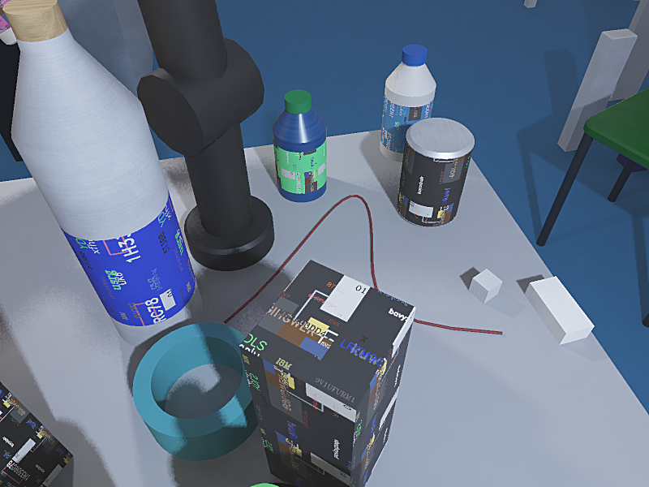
**Question:** Which is further off, the bottle at x=101, y=177 or the can at x=434, y=171?
A. the can B. the bottle
**Answer:** A

**Question:** Is the surface at x=387, y=101 less than 26 centimeters out from the lens?
A. No B. Yes
**Answer:** A

**Question:** The surface at x=184, y=49 or the block at x=485, y=286, farther from camera?
A. the block at x=485, y=286 B. the surface at x=184, y=49
**Answer:** A

**Question:** distance camera the surface at x=169, y=300
A. 45.7 centimeters B. 68.9 centimeters
**Answer:** A

**Question:** Is the surface at x=0, y=15 less than 110 centimeters away from where the picture was taken?
A. No B. Yes
**Answer:** B

